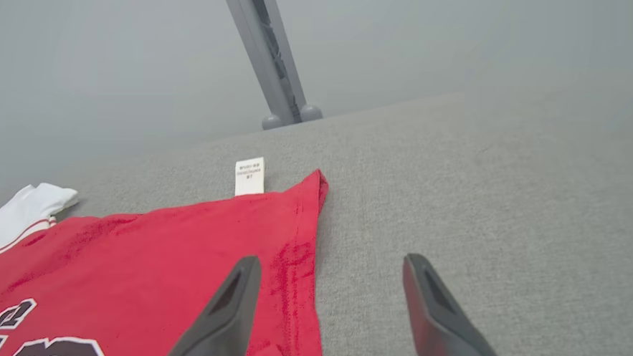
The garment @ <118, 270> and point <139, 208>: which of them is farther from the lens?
Point <139, 208>

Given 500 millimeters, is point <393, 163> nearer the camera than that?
Yep

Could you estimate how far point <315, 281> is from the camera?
216 millimeters

